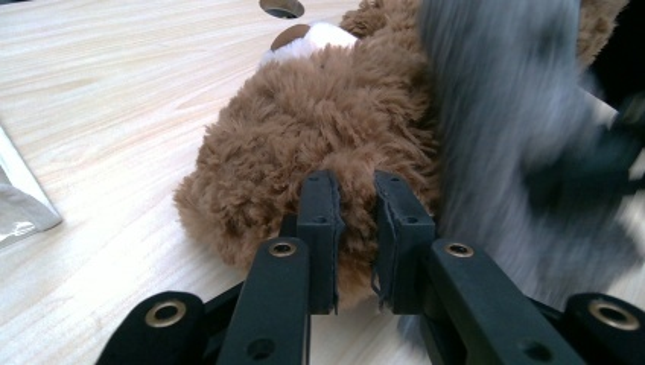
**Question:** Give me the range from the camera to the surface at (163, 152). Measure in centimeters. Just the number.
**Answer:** 22.3

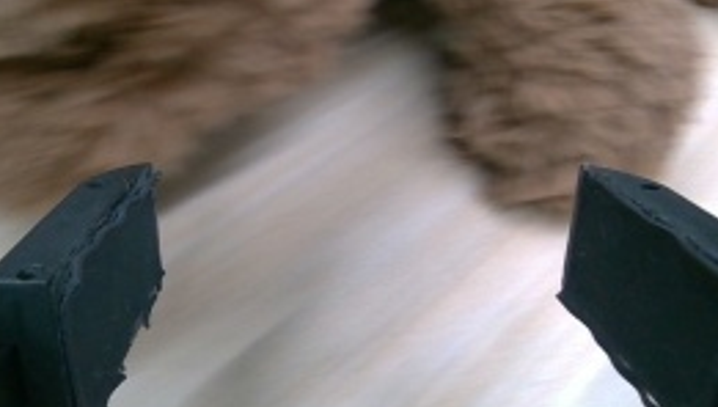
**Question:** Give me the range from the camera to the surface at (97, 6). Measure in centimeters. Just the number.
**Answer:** 9.5

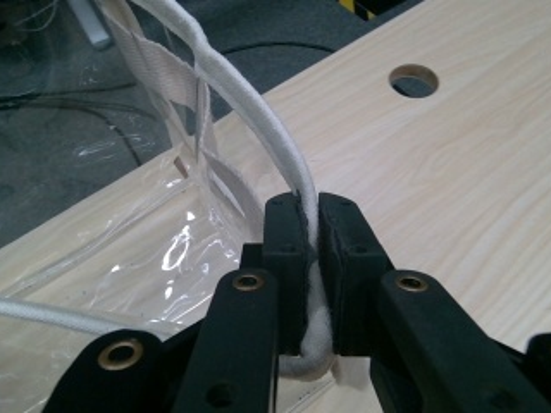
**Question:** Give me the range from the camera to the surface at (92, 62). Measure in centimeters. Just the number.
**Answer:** 141.8

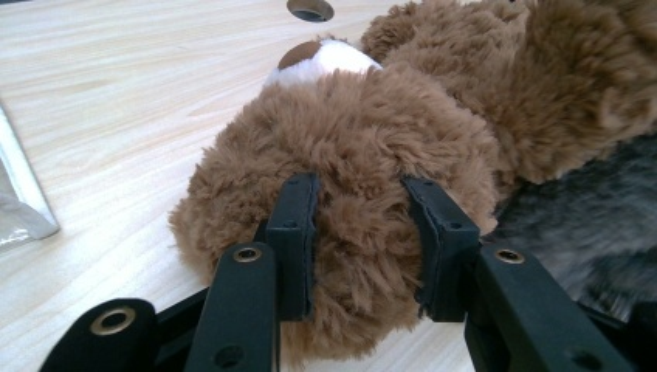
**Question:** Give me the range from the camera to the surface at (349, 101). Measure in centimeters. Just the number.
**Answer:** 9.8

